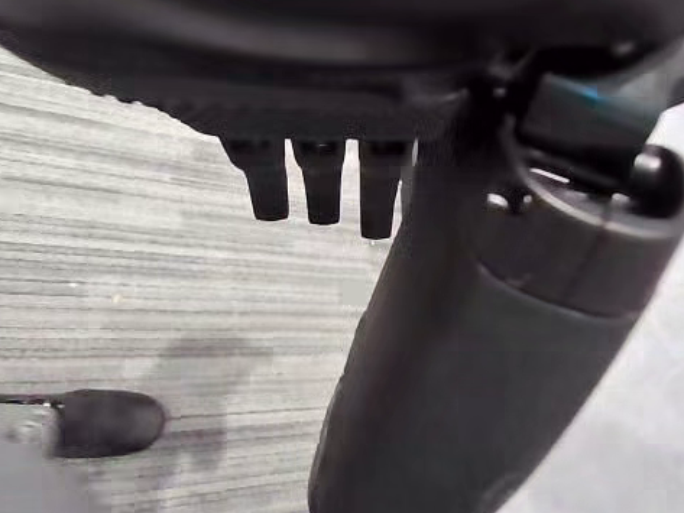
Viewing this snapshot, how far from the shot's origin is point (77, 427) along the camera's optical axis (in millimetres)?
507

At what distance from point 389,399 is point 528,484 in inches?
20.54

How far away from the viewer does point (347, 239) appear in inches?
27.63

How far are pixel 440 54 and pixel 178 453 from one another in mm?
586

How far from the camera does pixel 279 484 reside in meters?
0.56

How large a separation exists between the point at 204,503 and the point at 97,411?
164 mm

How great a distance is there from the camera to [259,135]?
0.07 metres

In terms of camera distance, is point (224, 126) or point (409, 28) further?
point (224, 126)

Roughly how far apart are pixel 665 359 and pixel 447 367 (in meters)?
0.41

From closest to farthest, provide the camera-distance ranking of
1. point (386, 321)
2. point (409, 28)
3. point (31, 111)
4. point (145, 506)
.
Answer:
point (409, 28) → point (386, 321) → point (145, 506) → point (31, 111)

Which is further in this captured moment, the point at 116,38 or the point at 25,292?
the point at 25,292

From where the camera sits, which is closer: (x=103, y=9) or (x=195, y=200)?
(x=103, y=9)

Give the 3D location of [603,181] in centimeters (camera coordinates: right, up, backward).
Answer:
(3.0, 0.9, -4.8)

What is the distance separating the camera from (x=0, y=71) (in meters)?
0.59

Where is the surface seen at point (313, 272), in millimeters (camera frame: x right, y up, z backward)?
(-42, -24, -661)

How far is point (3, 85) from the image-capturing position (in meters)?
0.58

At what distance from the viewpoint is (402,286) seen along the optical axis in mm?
63

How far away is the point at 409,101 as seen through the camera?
52 millimetres

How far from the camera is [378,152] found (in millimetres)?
111

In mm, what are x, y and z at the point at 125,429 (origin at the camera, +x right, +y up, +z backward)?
(-249, -200, -523)

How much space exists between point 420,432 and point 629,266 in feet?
0.12

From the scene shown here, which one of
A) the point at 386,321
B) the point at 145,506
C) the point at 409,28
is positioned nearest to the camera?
the point at 409,28

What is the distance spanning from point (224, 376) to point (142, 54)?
568mm
